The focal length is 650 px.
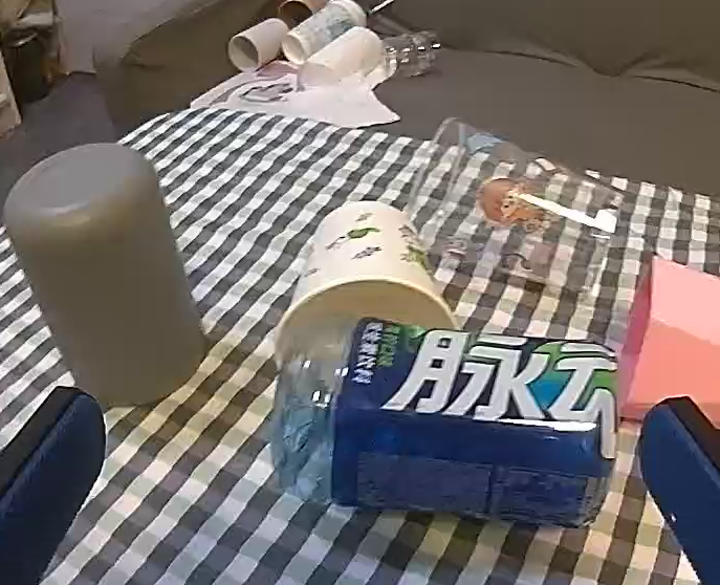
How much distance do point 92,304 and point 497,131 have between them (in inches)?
28.37

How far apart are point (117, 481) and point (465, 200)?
20.5cm

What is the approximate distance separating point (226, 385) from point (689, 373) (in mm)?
198

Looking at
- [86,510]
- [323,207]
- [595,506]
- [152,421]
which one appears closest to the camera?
[595,506]

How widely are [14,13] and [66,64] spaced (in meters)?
0.271

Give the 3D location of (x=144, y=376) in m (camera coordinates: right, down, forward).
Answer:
(-0.095, 0.039, 0.275)

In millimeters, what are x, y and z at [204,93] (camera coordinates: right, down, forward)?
(-264, -330, 1033)

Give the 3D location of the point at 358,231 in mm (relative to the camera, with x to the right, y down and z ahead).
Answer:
(0, -26, 276)

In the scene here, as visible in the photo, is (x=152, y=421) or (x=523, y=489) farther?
(x=152, y=421)

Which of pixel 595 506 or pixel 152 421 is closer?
pixel 595 506

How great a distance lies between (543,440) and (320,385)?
0.072 meters

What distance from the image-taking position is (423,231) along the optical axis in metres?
0.328

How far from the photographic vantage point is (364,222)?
284mm

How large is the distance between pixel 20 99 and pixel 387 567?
6.796 feet

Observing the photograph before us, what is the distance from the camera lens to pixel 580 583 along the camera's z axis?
0.208m

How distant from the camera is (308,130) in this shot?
18.38 inches

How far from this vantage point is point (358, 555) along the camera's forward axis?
22.6 cm

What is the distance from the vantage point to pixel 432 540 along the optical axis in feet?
0.750

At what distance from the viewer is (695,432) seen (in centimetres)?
9.3

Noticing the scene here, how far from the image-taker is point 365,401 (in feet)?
0.654

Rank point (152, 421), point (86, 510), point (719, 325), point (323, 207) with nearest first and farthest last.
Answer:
point (719, 325) < point (86, 510) < point (152, 421) < point (323, 207)

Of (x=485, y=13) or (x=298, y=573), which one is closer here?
(x=298, y=573)

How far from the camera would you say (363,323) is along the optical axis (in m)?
0.221
